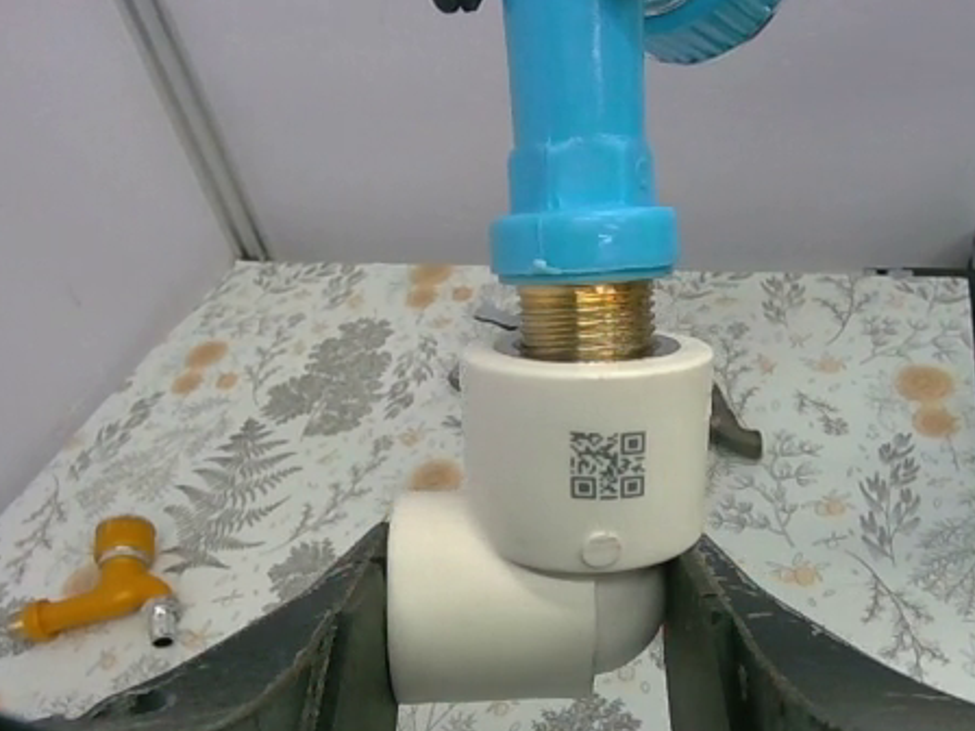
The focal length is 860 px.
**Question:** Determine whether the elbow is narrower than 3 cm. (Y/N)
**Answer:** N

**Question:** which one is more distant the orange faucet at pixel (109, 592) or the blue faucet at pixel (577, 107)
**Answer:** the orange faucet

